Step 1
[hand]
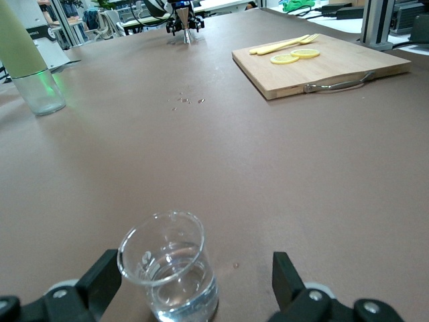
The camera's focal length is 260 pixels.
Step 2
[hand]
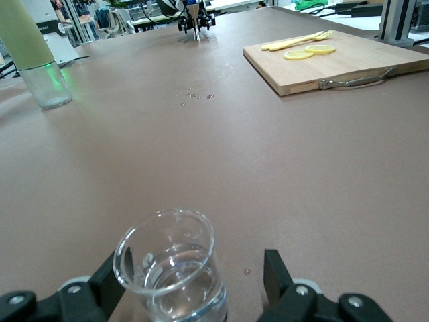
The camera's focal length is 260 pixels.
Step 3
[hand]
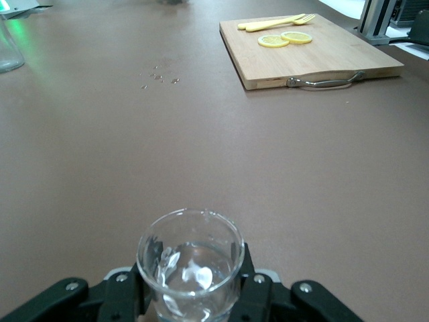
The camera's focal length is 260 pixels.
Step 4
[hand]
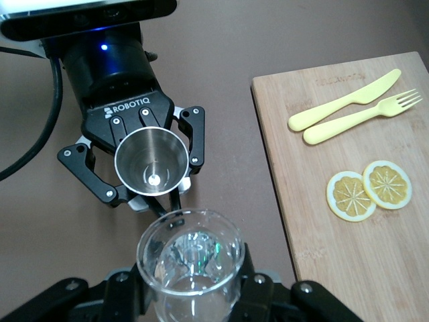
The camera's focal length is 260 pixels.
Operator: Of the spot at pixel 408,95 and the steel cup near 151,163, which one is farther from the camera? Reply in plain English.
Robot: The spot at pixel 408,95, I'd say.
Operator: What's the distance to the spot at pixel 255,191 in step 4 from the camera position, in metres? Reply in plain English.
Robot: 0.326 m from the camera.
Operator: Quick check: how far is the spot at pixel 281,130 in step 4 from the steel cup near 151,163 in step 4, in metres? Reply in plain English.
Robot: That's roughly 0.195 m.
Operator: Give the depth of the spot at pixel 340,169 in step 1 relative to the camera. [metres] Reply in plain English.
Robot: Around 0.249 m.
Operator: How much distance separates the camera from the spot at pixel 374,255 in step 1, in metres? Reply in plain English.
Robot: 0.173 m, roughly.
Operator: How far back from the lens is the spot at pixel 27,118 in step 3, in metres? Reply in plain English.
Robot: 0.354 m.
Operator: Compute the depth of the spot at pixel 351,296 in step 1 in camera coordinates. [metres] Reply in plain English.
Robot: It's 0.154 m away.
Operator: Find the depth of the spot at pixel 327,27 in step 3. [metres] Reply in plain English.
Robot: Approximately 0.531 m.
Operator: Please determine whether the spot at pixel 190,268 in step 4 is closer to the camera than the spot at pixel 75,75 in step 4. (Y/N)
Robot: Y
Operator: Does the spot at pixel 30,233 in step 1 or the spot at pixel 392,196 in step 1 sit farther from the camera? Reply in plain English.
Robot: The spot at pixel 30,233 in step 1.
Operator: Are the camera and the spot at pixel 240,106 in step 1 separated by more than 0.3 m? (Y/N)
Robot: Y
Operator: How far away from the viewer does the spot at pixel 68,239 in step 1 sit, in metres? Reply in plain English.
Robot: About 0.235 m from the camera.
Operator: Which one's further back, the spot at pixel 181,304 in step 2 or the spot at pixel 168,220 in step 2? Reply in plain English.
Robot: Probably the spot at pixel 168,220 in step 2.
